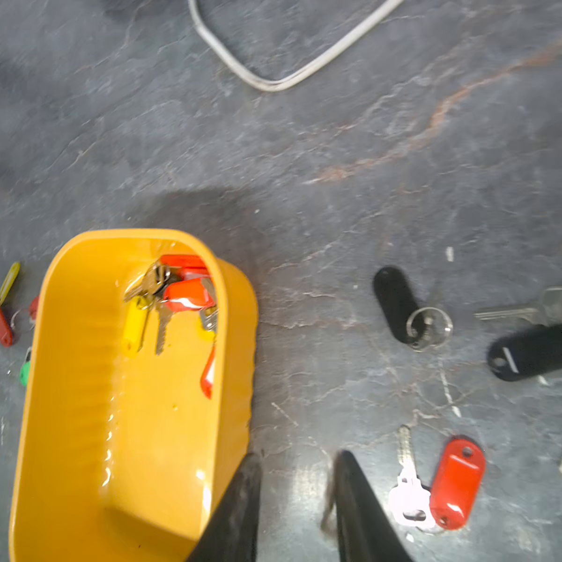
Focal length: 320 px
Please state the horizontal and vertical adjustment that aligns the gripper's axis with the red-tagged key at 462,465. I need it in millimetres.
Right by 95 millimetres; down by 85 millimetres

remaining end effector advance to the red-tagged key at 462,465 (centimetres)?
About 5.8 centimetres

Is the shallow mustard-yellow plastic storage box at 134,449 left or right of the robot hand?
Left

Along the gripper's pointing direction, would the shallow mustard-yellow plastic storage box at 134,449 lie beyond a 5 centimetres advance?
Yes

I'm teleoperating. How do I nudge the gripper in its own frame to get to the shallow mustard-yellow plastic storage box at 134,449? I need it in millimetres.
Left by 142 millimetres; down by 154 millimetres; forward by 117 millimetres

